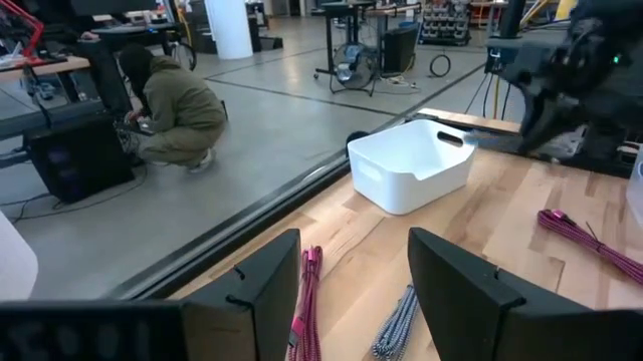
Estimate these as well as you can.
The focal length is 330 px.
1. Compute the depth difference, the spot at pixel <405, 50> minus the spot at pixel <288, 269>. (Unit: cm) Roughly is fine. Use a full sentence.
The range offset of the spot at pixel <405, 50> beyond the spot at pixel <288, 269> is 393 cm.
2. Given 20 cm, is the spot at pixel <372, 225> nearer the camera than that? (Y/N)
N
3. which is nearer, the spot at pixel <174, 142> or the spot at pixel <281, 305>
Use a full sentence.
Out of the spot at pixel <174, 142> and the spot at pixel <281, 305>, closest to the camera is the spot at pixel <281, 305>.
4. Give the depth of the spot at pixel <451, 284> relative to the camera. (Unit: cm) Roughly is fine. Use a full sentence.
In this image, the depth of the spot at pixel <451, 284> is roughly 8 cm.
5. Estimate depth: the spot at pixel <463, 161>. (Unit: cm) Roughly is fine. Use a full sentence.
The picture puts the spot at pixel <463, 161> at a depth of 52 cm.
